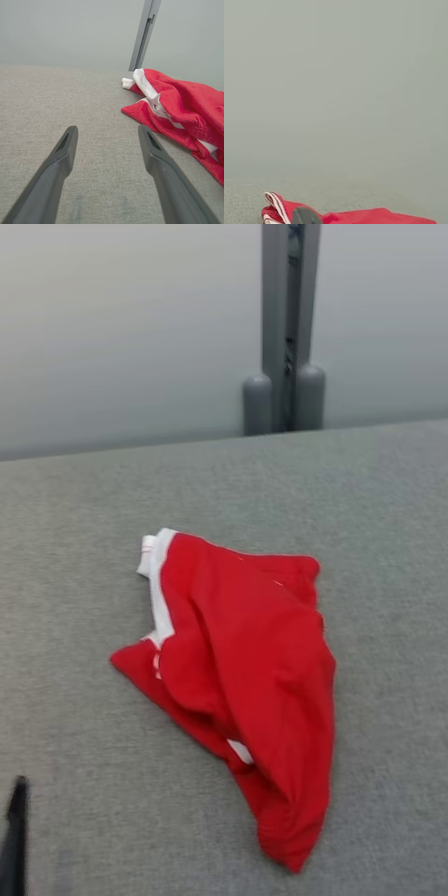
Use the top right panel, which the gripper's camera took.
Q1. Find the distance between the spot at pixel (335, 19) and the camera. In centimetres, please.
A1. 80.6 centimetres

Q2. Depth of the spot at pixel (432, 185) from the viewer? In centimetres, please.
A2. 100.4 centimetres

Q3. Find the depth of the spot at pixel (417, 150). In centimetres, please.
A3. 96.0 centimetres

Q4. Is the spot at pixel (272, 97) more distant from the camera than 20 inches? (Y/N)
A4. Y

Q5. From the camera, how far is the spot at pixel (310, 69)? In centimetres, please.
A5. 81.2 centimetres

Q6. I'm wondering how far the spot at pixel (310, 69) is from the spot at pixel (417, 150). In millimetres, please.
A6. 347 millimetres

